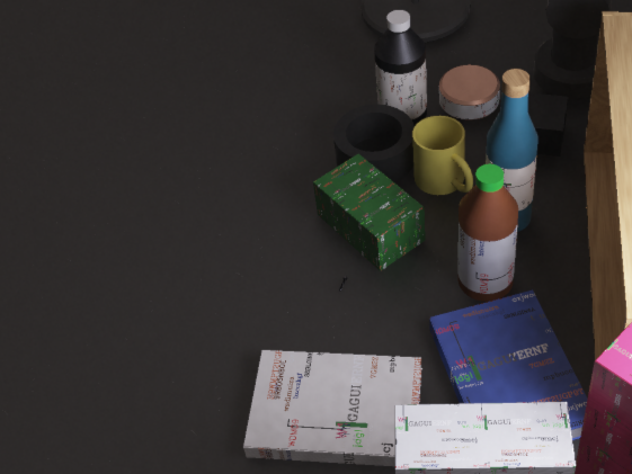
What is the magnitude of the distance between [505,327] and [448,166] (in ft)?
0.795

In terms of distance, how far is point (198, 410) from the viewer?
117.4 centimetres

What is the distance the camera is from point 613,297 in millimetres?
1210

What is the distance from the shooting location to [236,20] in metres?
1.640

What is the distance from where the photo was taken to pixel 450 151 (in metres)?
1.295

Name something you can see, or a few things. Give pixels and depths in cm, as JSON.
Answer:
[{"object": "bottle", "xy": [401, 68], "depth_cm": 135.8}, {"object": "can", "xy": [469, 92], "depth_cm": 142.5}, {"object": "box", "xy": [370, 211], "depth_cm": 126.0}]

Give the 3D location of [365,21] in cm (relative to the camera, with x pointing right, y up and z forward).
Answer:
(7.7, 33.3, 159.2)

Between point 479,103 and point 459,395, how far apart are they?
18.07 inches

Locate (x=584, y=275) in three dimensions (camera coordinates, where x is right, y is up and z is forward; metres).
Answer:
(0.325, -0.046, 1.244)

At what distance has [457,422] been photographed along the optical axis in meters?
0.893

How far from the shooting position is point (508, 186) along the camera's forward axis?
1.234 m

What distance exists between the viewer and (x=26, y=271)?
133.5cm

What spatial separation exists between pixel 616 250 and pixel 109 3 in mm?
926

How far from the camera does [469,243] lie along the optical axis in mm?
1167
